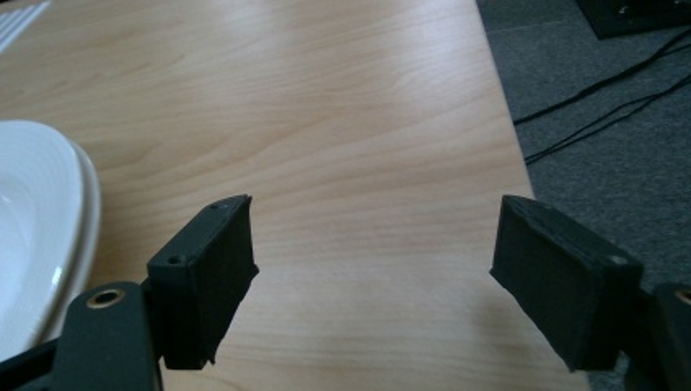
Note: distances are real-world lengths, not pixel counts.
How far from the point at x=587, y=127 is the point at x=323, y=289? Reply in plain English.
104.9 cm
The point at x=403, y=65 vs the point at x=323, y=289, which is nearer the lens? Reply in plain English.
Looks like the point at x=323, y=289.
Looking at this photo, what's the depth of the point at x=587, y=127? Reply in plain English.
That's 93.4 cm.
